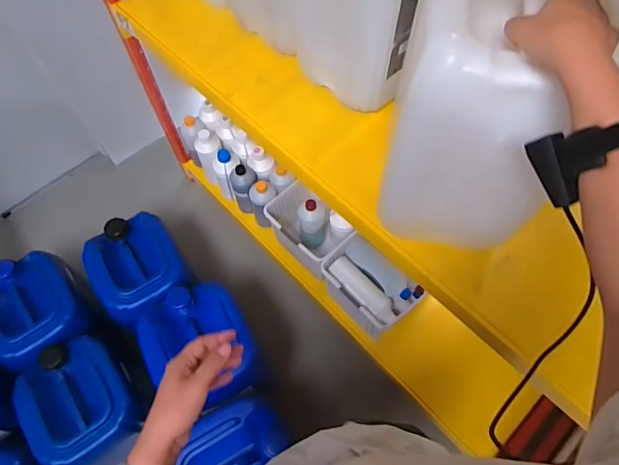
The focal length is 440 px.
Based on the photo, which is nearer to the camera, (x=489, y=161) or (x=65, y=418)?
(x=489, y=161)

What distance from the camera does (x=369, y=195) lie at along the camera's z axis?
0.809 m

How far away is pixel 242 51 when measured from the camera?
100.6 cm

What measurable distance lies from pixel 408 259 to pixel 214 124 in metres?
1.051

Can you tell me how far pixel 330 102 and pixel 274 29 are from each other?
0.625ft

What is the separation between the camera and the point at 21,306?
122.9 cm

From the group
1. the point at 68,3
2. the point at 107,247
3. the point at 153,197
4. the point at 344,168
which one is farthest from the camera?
the point at 153,197

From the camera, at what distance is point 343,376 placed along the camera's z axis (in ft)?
5.146

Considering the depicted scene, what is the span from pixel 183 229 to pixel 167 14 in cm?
84.5

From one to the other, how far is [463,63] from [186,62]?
738 mm

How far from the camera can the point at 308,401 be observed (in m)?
1.567

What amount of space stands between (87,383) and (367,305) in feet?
2.550

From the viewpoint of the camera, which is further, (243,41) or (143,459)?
(243,41)

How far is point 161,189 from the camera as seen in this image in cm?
200.3

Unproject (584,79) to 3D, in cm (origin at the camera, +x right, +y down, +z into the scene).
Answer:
(22.7, -12.7, 36.4)

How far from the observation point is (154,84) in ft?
4.580

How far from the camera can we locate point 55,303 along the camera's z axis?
121.7 centimetres

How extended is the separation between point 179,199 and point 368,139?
135.8cm

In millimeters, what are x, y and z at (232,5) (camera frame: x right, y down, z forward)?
(-176, -517, 1004)

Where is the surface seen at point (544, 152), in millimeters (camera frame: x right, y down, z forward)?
(223, -76, 418)

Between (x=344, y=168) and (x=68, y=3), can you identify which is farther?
(x=68, y=3)

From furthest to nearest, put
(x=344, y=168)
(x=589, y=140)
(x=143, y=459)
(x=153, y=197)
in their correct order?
(x=153, y=197), (x=344, y=168), (x=143, y=459), (x=589, y=140)

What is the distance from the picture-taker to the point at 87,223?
1.938 m
